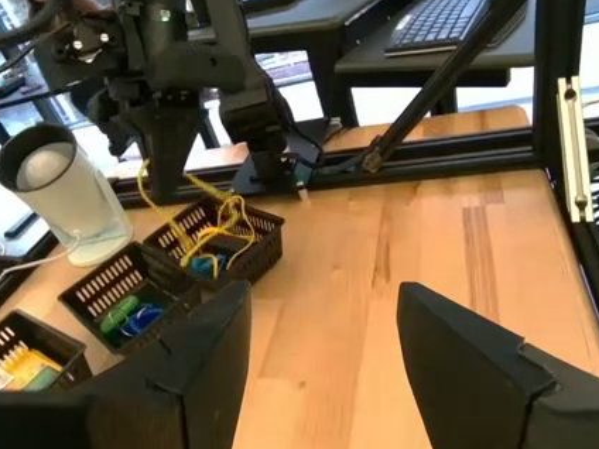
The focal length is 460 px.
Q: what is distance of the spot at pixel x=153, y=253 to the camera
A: 0.542 m
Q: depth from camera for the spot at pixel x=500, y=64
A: 0.685 m
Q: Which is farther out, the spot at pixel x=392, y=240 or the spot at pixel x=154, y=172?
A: The spot at pixel x=392, y=240
